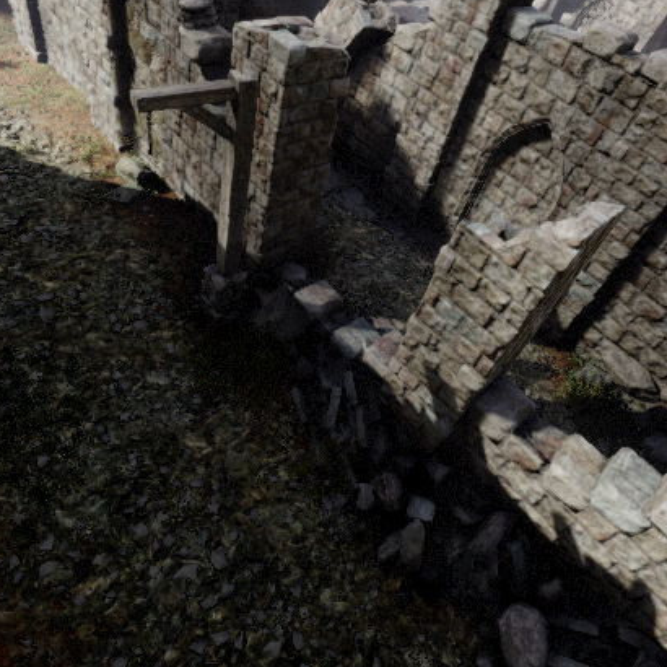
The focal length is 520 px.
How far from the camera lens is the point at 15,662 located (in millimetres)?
6489

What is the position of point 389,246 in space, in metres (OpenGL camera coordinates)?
(1.43, 2.19, -12.62)

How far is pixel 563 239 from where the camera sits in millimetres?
5009

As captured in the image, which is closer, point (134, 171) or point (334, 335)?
point (334, 335)

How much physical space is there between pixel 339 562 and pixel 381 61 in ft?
35.4

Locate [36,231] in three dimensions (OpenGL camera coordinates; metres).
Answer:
(-5.64, 2.02, -10.39)

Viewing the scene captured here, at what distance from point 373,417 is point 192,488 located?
292cm

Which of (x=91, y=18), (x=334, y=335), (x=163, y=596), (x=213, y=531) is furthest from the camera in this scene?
(x=91, y=18)

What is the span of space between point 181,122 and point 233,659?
9.06 m

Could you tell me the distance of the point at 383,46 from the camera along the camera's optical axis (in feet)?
38.7

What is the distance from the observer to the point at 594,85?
8.71 meters

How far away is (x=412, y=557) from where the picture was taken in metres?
7.70

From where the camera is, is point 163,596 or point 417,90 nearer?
point 163,596

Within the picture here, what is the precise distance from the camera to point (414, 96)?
11.4 metres

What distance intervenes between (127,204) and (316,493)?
741 centimetres

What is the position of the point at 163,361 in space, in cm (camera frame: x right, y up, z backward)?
(-281, -41, -921)

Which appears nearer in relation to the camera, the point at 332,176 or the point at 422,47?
the point at 422,47

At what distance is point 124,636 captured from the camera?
6.80 m

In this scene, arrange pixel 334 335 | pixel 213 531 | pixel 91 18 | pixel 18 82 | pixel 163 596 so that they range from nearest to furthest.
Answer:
pixel 163 596
pixel 213 531
pixel 334 335
pixel 91 18
pixel 18 82

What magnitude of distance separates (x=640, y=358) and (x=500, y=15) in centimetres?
761

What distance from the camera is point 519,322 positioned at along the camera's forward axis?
5.91 m

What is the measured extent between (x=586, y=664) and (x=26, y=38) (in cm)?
1853

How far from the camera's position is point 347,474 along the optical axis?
27.7 feet
